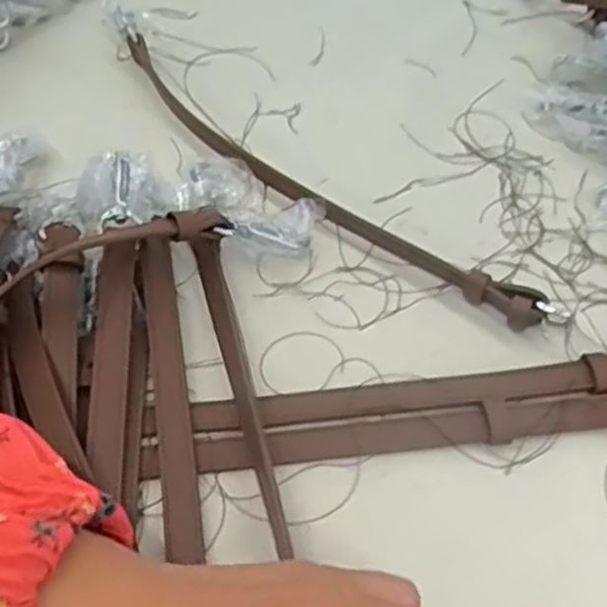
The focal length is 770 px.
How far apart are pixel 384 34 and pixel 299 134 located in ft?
0.364

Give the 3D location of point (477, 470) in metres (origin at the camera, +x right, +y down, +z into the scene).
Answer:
(0.075, 0.072, 0.332)

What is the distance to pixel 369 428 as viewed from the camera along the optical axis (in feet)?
1.132

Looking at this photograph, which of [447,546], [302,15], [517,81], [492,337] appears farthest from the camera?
[302,15]

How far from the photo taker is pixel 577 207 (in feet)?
1.397

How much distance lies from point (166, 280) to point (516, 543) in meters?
0.203

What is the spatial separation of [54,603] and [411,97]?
36.6 cm

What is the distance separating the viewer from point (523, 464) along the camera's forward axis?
33.2cm

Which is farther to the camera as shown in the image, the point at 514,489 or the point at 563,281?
the point at 563,281

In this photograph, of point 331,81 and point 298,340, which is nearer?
point 298,340

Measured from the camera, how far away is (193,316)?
15.07 inches

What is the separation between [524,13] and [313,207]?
0.828 ft

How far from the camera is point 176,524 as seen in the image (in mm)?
323

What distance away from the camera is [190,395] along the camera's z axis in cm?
35.7

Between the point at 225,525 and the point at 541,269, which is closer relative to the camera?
the point at 225,525

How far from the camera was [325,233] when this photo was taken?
0.413m

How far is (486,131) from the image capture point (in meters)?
0.467

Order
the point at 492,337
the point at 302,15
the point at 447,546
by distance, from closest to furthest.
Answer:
the point at 447,546, the point at 492,337, the point at 302,15

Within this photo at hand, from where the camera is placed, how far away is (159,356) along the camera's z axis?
368 millimetres

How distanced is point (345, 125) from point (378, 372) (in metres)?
0.183

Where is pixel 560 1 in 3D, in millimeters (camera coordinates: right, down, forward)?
(178, -209, 518)

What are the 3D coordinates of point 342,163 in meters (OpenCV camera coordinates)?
(0.023, -0.083, 0.453)

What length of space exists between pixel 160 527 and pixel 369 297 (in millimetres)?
150
